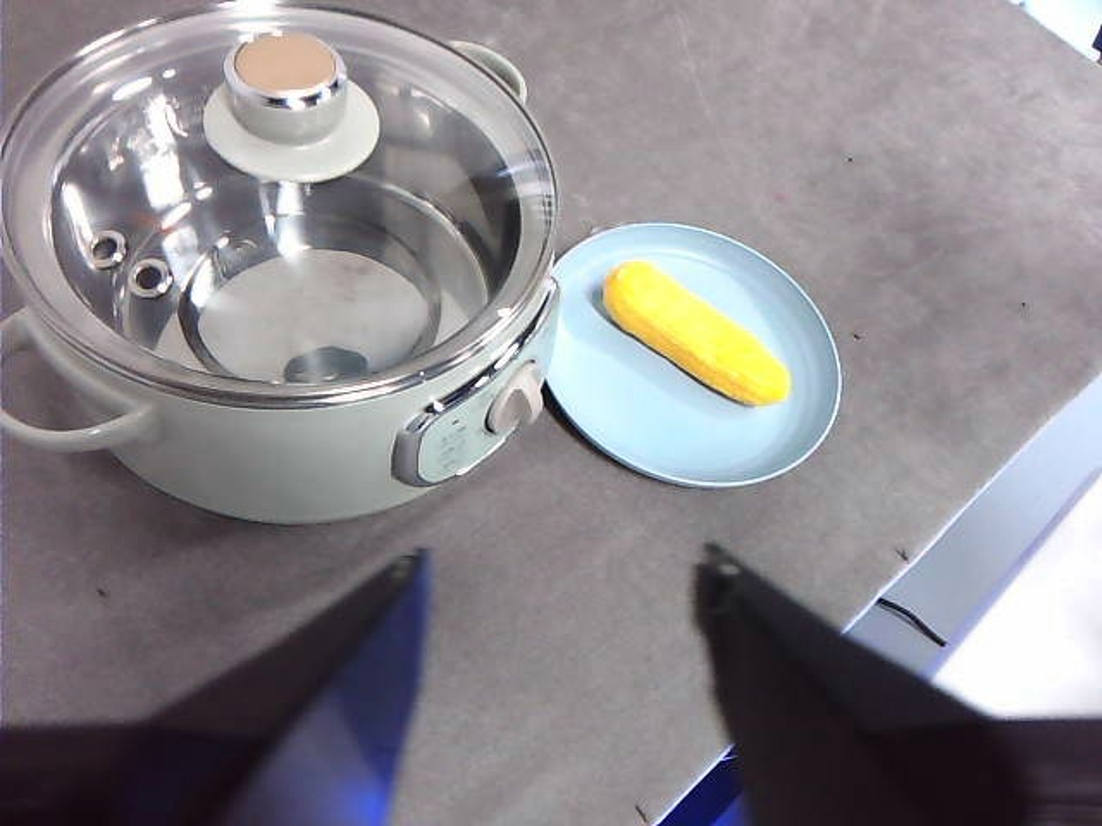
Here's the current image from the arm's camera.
Give an estimate of the overall length of the corn at x=694, y=332. (Unit: cm) A rough figure will do. Leave out the unit.
14

If you stretched a string from the steamer at x=293, y=441 straight to the corn at x=694, y=332, how long would it be in cm? A rough figure will do. Leave out the unit.
26

Determine whether the corn at x=694, y=332 is wider than 1.9 centimetres. Reply YES or NO.
YES.

please estimate depth for the corn at x=694, y=332
(Unit: cm) A rough figure will do. Leave out the unit.
49

Is the table at x=860, y=155 farther from the camera than the plate at x=639, y=405, or is it the other way around?
table

